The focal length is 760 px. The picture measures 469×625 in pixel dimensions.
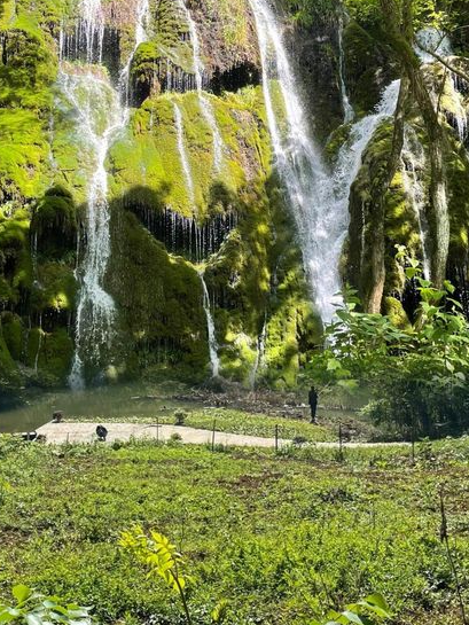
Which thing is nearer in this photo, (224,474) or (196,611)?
(196,611)

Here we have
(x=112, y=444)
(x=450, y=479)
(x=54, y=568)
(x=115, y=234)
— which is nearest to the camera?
(x=54, y=568)

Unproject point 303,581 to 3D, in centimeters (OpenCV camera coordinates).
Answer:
(58, 227, 620)

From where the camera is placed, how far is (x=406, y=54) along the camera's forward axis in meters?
4.04

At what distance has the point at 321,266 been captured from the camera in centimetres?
3135

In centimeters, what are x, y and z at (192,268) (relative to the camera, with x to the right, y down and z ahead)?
(-163, -165, 2933)

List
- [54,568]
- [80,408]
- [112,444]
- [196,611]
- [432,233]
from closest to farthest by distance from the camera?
[432,233], [196,611], [54,568], [112,444], [80,408]

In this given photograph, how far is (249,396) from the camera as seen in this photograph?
27085 millimetres

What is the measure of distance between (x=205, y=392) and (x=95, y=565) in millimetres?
20101

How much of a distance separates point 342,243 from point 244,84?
8.86 meters

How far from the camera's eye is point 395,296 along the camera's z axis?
2634 cm

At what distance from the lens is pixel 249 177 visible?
32.0 meters

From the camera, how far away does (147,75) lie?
32.1 m

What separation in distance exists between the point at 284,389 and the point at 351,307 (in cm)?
2507

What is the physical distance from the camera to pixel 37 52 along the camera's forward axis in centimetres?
3178

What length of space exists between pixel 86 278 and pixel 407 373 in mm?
25747

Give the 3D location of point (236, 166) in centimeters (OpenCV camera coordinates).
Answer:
(10, -596, 3181)

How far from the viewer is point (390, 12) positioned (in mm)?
4133

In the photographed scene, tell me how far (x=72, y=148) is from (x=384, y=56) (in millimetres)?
15803

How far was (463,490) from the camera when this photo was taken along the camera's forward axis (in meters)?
10.3

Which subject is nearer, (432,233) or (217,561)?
(432,233)

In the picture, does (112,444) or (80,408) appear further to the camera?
(80,408)

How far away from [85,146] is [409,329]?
2854 centimetres
